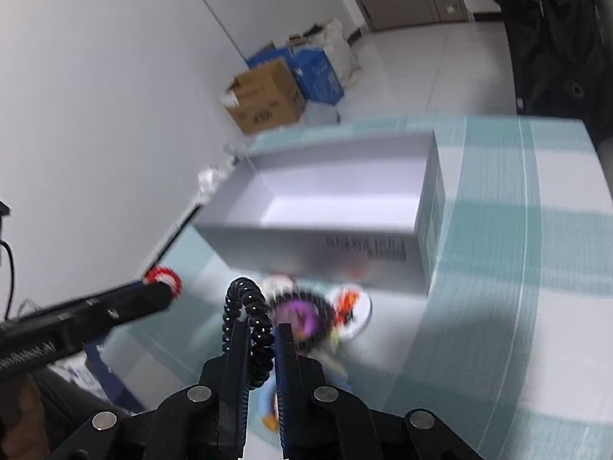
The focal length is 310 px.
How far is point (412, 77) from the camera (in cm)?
119.8
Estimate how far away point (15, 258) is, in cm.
75.0
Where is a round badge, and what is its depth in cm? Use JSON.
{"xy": [351, 302], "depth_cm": 19.6}
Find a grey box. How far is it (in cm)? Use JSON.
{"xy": [354, 209], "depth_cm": 25.8}
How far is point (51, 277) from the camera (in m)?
0.85
